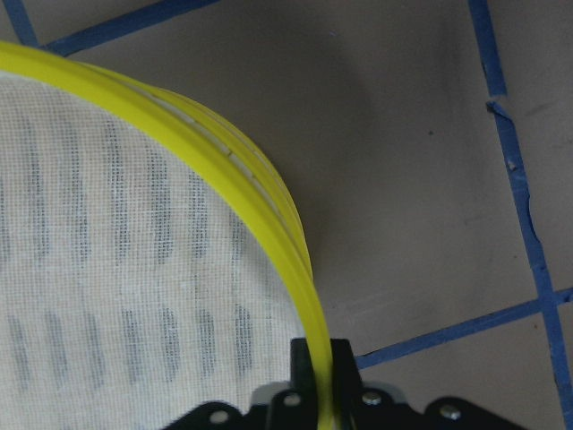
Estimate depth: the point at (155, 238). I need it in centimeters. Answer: Looks like 17.4 centimeters.
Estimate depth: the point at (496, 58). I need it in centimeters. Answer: Looks like 23.3 centimeters.
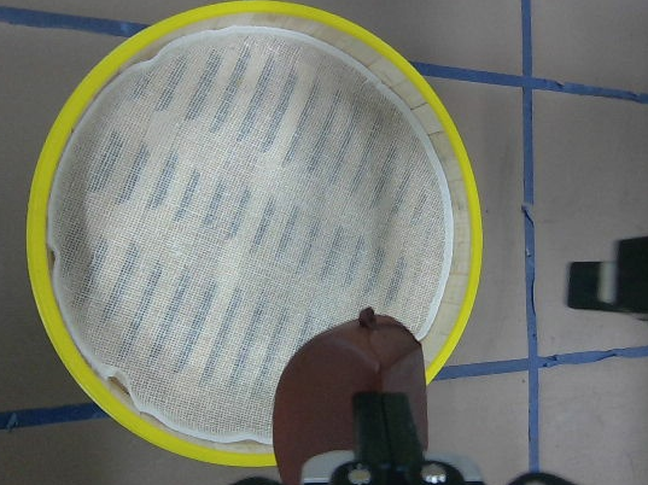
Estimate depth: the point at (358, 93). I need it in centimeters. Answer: Looks like 31.7 centimeters.
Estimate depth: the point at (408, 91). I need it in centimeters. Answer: Looks like 30.4 centimeters.
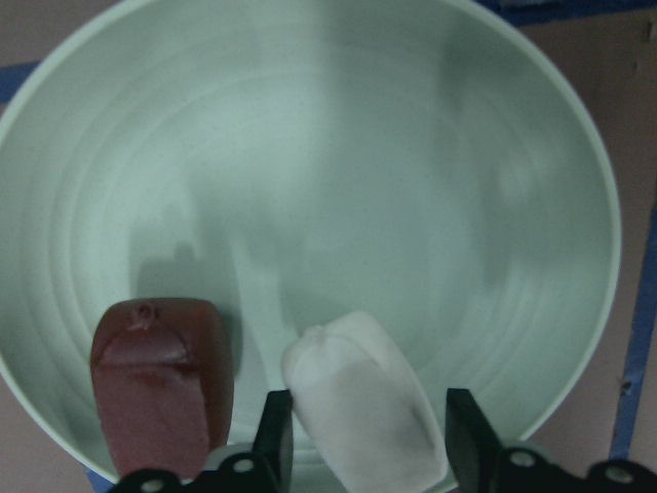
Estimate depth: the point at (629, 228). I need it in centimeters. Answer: Looks like 17.7 centimeters.
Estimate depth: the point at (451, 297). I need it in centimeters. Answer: Looks like 17.7 centimeters.
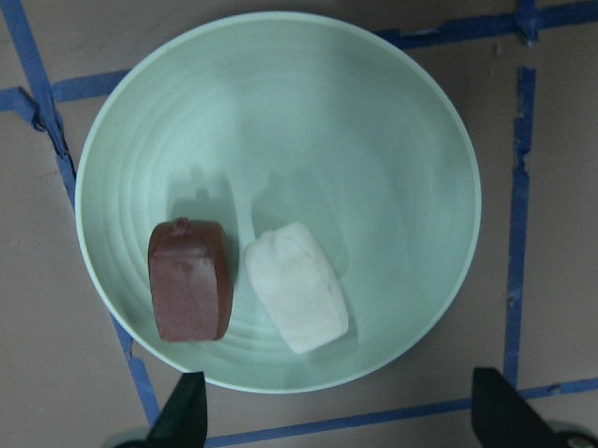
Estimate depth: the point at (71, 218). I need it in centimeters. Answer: Looks like 23.6 centimeters.
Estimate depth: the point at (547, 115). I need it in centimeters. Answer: Looks like 22.8 centimeters.
